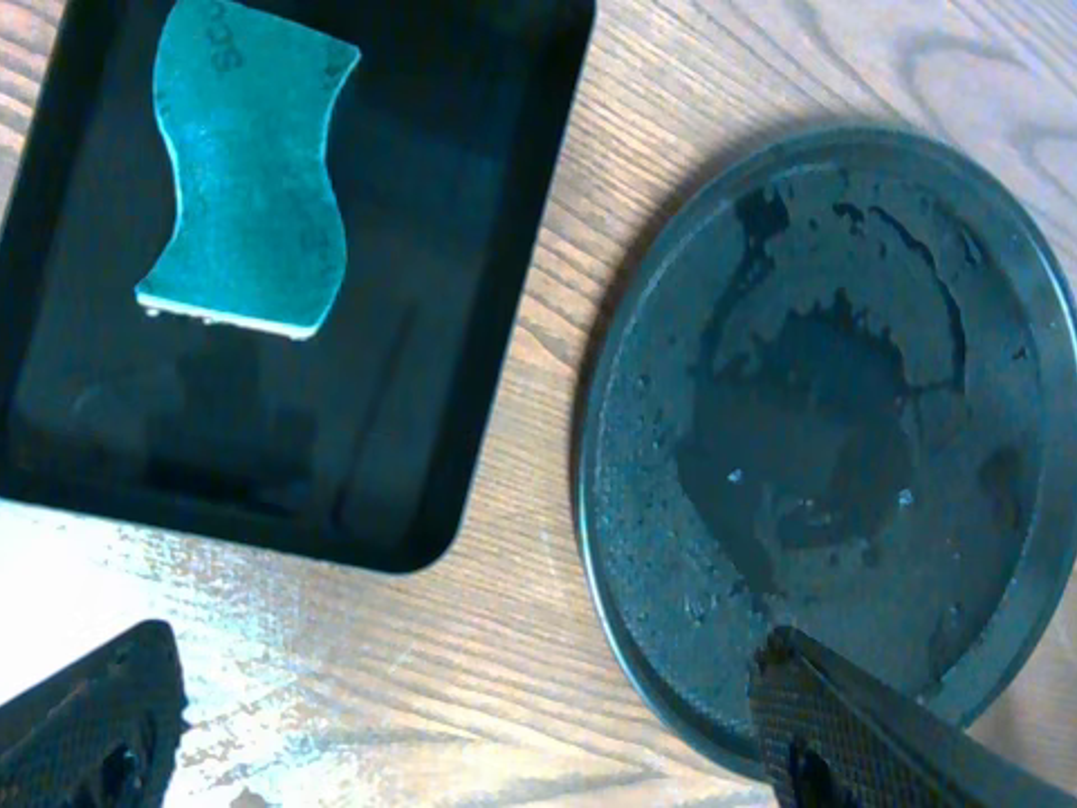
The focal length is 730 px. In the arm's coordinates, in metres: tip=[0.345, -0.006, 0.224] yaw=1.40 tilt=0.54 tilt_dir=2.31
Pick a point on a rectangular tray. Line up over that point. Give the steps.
Rectangular tray: pixel (203, 427)
Going straight down, the gripper lands at: (280, 466)
Gap right in the picture ≈ -0.031 m
Gap up in the picture ≈ 0.017 m
Picture right, in the arm's axes = (cos(yaw), sin(yaw)) = (cos(1.40), sin(1.40)) = (0.170, 0.985)
Picture up, in the arm's axes = (-sin(yaw), cos(yaw)) = (-0.985, 0.170)
Move = gap right · picture right + gap up · picture up = -0.031 · (0.170, 0.985) + 0.017 · (-0.985, 0.170) = (-0.022, -0.028) m
Goal = tip + move = (0.345, -0.006) + (-0.022, -0.028) = (0.323, -0.034) m
Distance to move = √((-0.022)² + (-0.028)²) = 0.036 m
Lined up already (within 0.02 m)? 0.036 ≥ 0.02, so no
